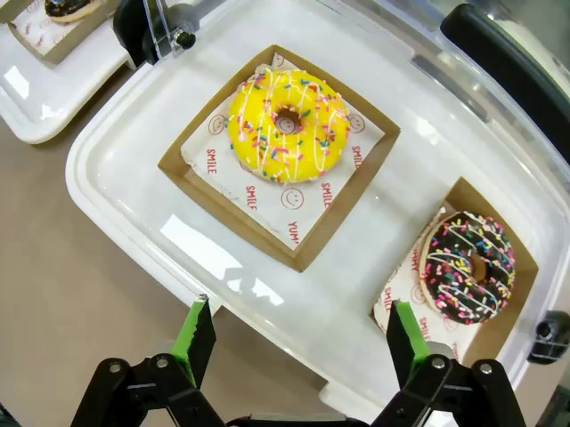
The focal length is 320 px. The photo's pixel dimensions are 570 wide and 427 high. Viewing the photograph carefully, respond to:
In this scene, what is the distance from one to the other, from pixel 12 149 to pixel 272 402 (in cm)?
34.4

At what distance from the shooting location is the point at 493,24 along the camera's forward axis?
2.61 inches

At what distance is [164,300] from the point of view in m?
0.23

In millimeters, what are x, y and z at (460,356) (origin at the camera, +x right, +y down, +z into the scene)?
(160, 123, 247)

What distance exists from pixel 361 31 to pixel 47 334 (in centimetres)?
42.0

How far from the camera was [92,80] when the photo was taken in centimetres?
23.2

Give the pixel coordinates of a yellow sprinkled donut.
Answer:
[287,124]

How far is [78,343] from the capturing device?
220 mm

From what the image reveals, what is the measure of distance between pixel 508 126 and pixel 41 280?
0.47m

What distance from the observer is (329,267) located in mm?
249

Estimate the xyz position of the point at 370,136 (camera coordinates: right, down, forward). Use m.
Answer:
(0.071, -0.071, 0.256)

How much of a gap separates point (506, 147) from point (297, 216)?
0.24m

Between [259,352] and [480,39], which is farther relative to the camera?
[259,352]

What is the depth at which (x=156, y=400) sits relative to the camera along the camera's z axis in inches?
3.78

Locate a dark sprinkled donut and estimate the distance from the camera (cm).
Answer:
[469,268], 22.2 cm

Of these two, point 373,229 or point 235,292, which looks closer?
point 235,292

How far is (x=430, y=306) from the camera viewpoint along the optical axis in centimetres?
24.3

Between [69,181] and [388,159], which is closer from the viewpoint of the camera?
[69,181]

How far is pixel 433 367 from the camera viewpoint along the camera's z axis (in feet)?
0.30
